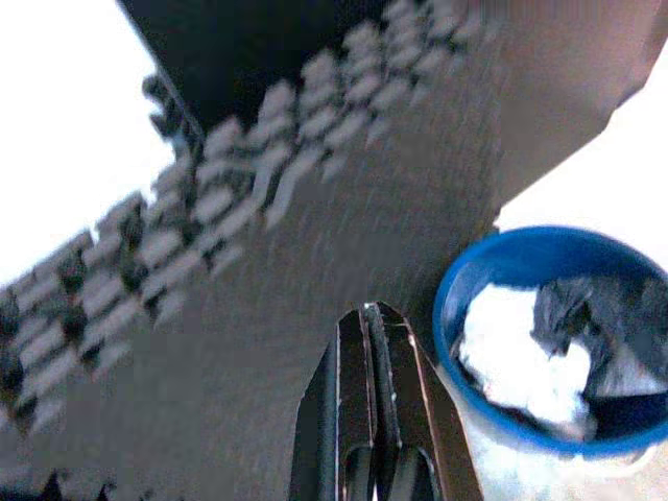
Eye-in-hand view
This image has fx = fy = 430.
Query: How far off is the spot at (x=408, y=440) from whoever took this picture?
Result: 6.6 cm
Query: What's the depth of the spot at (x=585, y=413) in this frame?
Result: 58.6 cm
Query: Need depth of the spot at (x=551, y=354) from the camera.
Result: 61.4 cm
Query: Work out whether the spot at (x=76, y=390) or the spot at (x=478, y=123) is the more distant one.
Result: the spot at (x=478, y=123)
